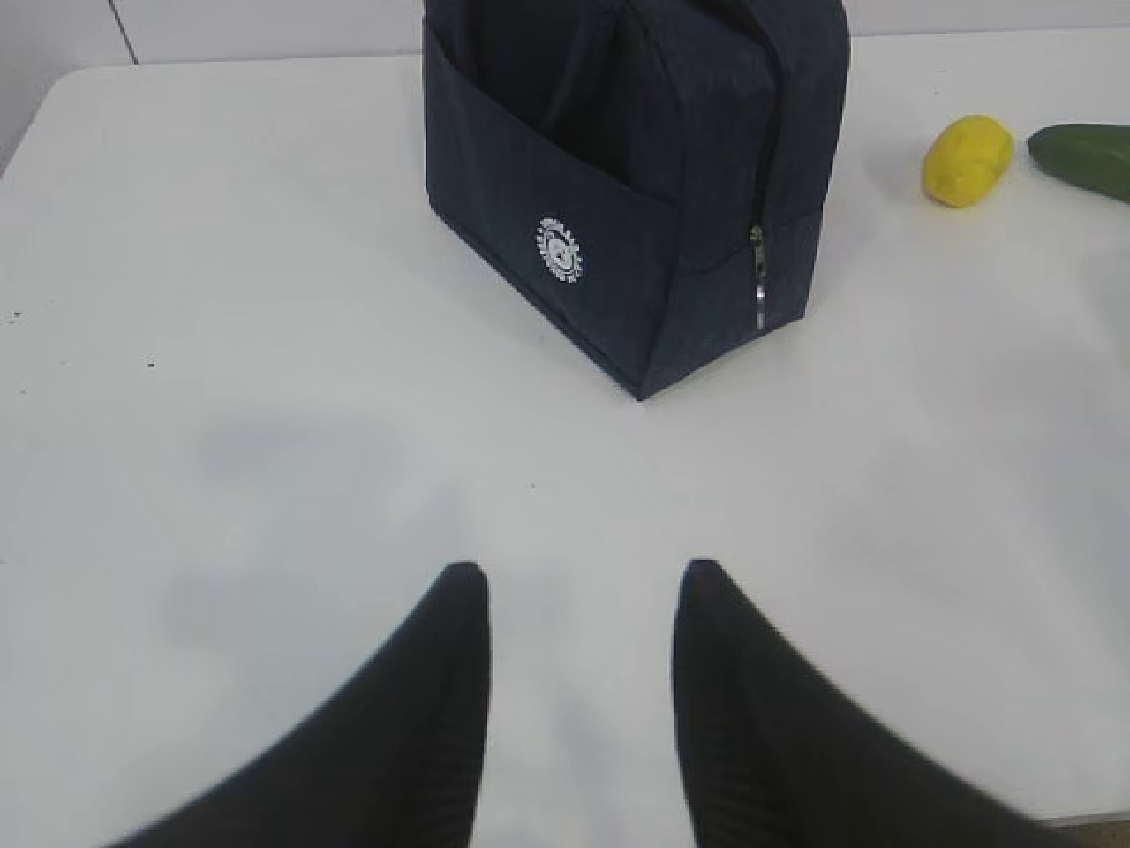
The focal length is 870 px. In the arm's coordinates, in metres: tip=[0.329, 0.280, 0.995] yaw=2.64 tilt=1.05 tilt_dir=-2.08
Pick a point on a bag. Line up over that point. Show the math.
Bag: pixel (636, 159)
Spot straight below the gripper: below the image
Gap right in the image ~ 0.027 m
Gap up in the image ~ 0.249 m
Image right, in the arm's axes = (cos(yaw), sin(yaw)) = (cos(2.64), sin(2.64)) = (-0.877, 0.481)
Image up, in the arm's axes = (-sin(yaw), cos(yaw)) = (-0.481, -0.877)
Move = gap right * image right + gap up * image up = 0.027 * (-0.877, 0.481) + 0.249 * (-0.481, -0.877) = (-0.143, -0.205) m
Target = tip + move = (0.329, 0.280) + (-0.143, -0.205) = (0.186, 0.075) m
Distance to move = sqrt((-0.143)**2 + (-0.205)**2) = 0.250 m
Lined up before moving (within 0.02 m)? 0.250 >= 0.02, so no
